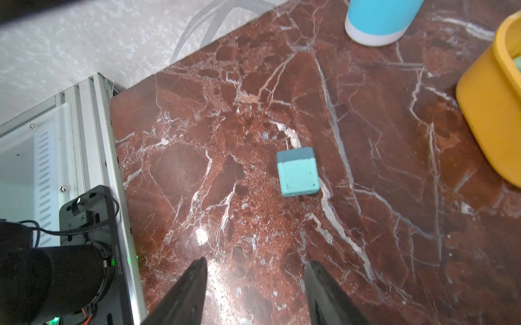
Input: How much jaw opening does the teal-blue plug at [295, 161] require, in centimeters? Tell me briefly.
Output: Just about 4.0 cm.
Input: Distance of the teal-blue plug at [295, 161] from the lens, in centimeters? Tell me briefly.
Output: It's about 19.8 cm away.
